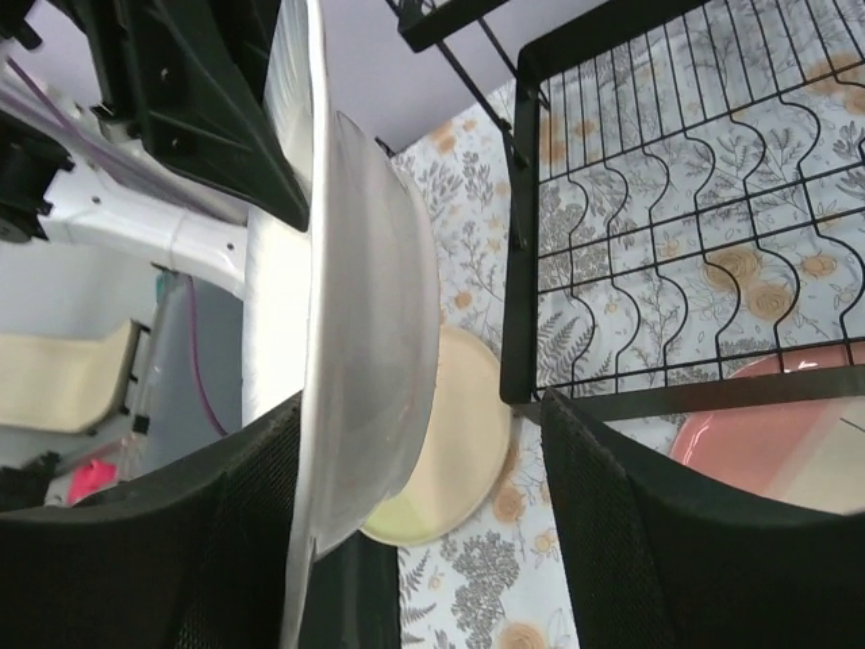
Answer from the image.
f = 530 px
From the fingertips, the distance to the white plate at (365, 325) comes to 32 millimetres.
